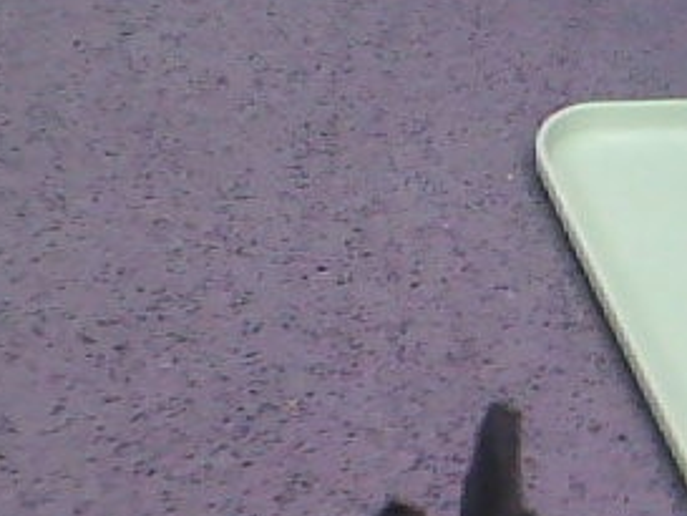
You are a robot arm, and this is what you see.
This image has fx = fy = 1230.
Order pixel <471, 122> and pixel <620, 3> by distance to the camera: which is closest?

Of pixel <471, 122> and pixel <620, 3>, nearest the camera position is pixel <471, 122>.

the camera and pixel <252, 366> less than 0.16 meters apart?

no

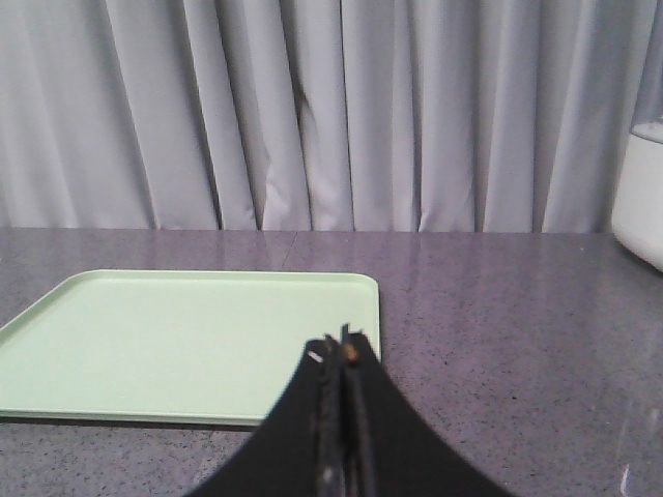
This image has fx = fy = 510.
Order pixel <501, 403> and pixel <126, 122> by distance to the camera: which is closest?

Of pixel <501, 403> and pixel <126, 122>, nearest the camera position is pixel <501, 403>.

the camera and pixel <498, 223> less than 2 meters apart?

yes

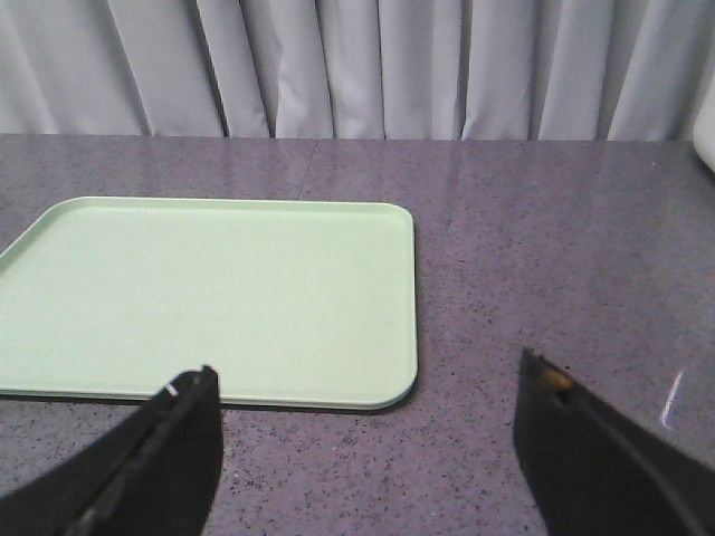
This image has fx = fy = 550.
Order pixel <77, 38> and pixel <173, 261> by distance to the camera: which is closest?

Of pixel <77, 38> and pixel <173, 261>, nearest the camera position is pixel <173, 261>.

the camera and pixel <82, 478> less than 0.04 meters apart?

no

